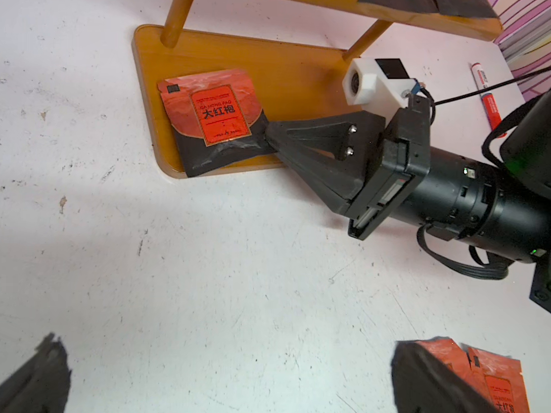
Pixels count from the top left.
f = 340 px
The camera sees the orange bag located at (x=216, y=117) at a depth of 27 centimetres.
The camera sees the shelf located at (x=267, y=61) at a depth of 35 centimetres.
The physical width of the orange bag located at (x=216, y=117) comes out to 7 centimetres.
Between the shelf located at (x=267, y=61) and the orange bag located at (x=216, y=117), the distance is 12 centimetres.
